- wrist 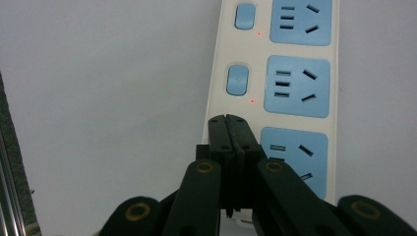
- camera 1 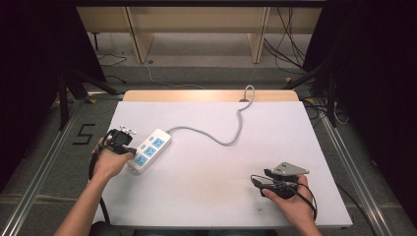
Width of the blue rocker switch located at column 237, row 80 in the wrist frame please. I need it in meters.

0.011m

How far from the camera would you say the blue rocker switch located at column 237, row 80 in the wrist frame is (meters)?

0.123m

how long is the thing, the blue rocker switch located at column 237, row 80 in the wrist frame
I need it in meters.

0.018m

